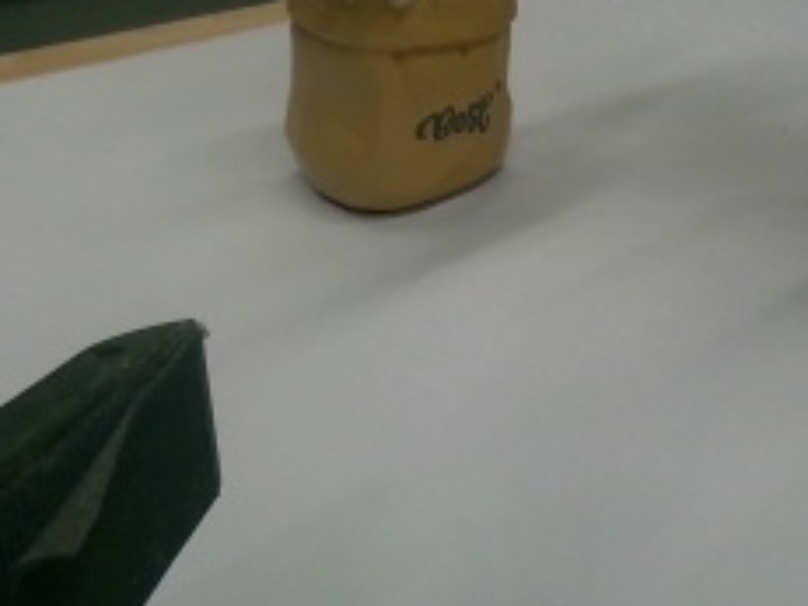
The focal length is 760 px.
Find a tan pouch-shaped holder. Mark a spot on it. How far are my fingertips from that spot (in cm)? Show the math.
Where the fingertips would meet: pixel (576, 363), depth: about 11.4 cm
Tan pouch-shaped holder: pixel (404, 78), depth: about 24.4 cm
Forward = object depth - fingertip depth = 24.4 - 11.4 = 13.0 cm
Right of the fingertips: about -4.4 cm
Down from the fingertips: about -8.3 cm
Straight-line distance = sqrt(forward^2 + right^2 + down^2) = sqrt(13.0^2 + (-4.4)^2 + (-8.3)^2) = 16.0 cm
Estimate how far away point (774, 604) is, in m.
0.160
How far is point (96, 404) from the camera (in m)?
0.068
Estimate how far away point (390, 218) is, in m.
0.273
